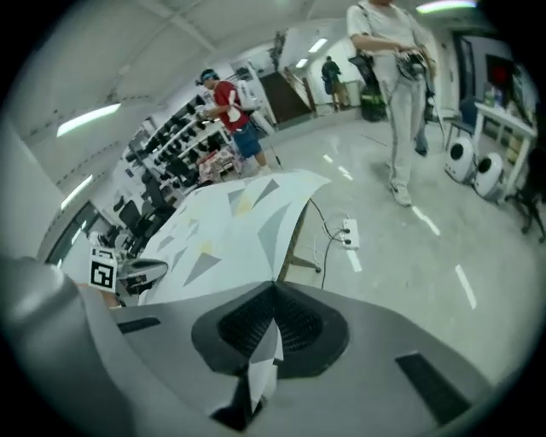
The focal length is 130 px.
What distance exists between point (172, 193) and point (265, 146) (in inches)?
150.91

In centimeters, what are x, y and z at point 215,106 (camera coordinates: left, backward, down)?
(65.4, -111.5, -131.3)

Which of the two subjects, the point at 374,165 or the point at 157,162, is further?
the point at 157,162

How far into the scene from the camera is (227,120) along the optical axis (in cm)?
129.1

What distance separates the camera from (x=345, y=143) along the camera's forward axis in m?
1.81

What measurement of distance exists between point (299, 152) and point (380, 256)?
6.939 ft

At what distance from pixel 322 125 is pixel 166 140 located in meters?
3.86

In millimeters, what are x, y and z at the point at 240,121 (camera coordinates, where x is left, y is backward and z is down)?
(395, -1313, -1206)

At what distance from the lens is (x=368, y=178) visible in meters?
1.14

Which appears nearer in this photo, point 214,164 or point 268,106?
point 214,164

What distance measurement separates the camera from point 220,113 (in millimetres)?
1188

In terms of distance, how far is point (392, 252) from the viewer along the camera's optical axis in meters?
0.65

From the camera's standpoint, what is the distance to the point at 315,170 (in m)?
1.58

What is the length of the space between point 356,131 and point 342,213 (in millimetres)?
2299

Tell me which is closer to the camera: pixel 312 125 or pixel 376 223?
pixel 376 223

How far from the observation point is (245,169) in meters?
2.56

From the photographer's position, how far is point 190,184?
107.33 inches
